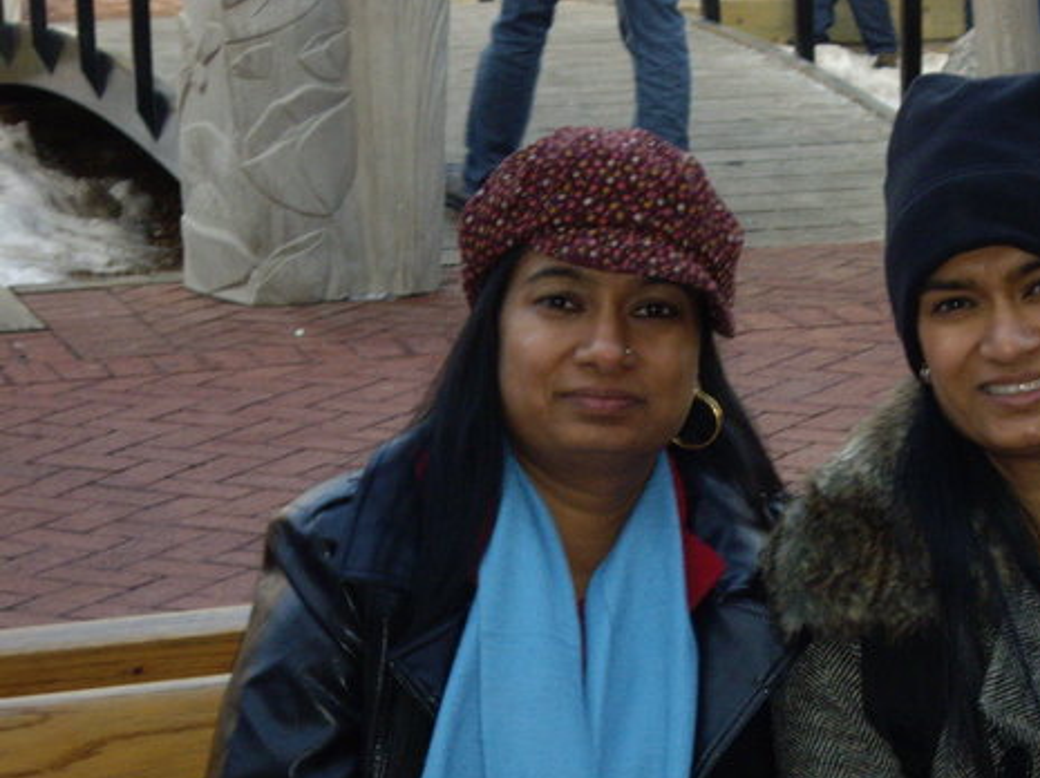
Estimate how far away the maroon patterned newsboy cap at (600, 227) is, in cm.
304.0
